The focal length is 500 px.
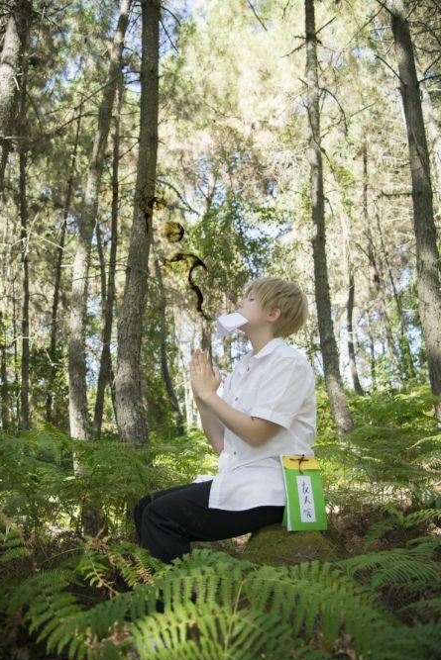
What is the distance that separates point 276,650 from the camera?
1468 mm

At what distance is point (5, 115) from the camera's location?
20.4ft

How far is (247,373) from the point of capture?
9.80ft

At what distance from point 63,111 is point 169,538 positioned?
14.5m

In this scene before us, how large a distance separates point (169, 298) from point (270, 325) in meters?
15.9

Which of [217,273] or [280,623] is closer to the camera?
[280,623]

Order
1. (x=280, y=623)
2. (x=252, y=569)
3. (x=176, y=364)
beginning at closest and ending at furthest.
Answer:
(x=280, y=623) → (x=252, y=569) → (x=176, y=364)

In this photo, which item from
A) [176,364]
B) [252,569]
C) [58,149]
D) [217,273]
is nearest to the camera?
[252,569]

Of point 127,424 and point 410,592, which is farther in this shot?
point 127,424

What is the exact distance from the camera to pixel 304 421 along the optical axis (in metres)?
2.77

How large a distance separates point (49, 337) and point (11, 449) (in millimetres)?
17226

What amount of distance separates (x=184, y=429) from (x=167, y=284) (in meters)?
7.66

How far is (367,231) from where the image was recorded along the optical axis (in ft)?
66.0

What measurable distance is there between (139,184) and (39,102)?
9.59 metres

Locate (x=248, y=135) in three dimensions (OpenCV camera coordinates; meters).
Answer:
(1.05, -7.43, 19.46)

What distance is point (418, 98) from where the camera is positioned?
759 cm

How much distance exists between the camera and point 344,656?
173 centimetres

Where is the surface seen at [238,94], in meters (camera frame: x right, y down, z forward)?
(0.65, -8.76, 19.02)

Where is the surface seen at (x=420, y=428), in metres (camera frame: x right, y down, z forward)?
(2.53, 1.26, 6.43)

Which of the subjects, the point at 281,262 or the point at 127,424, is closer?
the point at 127,424

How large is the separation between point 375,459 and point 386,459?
46cm

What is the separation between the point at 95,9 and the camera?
12896mm

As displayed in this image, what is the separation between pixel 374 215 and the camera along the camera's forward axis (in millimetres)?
21086
